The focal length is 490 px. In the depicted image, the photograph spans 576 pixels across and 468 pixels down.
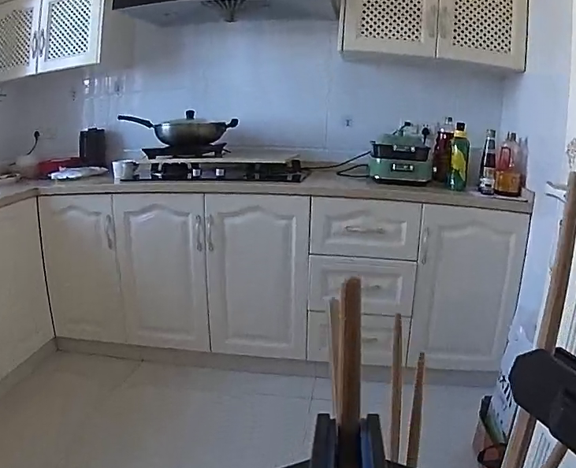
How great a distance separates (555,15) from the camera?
56.18 inches

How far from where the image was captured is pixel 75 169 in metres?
2.148

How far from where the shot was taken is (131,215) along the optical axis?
73.99 inches

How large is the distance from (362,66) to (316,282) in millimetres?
1018

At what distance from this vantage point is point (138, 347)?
6.672 ft

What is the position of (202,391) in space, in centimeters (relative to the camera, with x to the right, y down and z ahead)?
(-34.1, 59.7, 179.2)

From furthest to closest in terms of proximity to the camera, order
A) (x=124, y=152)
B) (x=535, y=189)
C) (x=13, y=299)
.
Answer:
(x=124, y=152), (x=13, y=299), (x=535, y=189)

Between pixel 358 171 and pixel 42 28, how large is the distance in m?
1.705

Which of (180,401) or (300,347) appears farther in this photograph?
(300,347)

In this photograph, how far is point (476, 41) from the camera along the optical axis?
1.769 m

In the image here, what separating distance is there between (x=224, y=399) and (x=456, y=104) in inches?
63.23

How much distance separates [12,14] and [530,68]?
2.447 metres

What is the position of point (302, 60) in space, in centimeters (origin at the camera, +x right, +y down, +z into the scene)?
(4.9, -80.6, 215.8)

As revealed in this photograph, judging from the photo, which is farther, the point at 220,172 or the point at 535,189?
the point at 220,172

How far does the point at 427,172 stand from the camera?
181.7 centimetres

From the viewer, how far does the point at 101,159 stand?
235.1cm

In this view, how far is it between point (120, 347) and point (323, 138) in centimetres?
131.3

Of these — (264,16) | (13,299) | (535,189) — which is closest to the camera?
(535,189)

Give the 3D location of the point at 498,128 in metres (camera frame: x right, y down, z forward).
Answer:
(0.938, -0.507, 2.048)

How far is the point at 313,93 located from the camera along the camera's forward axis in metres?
2.185

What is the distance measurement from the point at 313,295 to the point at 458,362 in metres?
0.641

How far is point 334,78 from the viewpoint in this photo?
2.154m

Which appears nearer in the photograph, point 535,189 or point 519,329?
point 519,329
